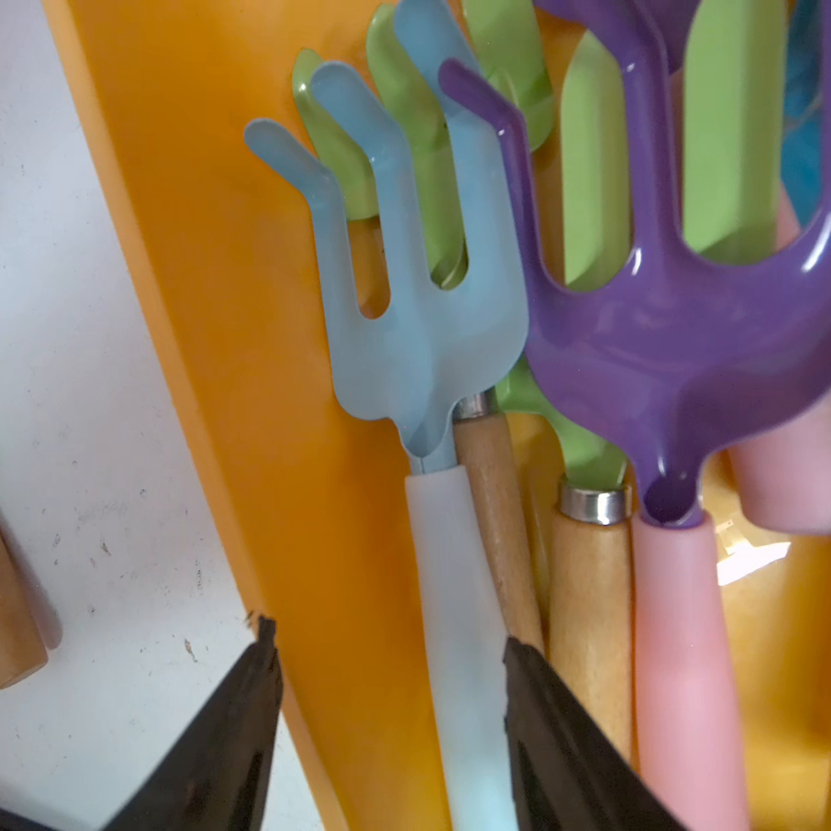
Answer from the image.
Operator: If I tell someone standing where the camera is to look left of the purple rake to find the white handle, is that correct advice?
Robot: Yes
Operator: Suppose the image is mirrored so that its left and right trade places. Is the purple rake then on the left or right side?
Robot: Left
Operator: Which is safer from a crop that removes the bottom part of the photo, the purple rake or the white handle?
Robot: The purple rake
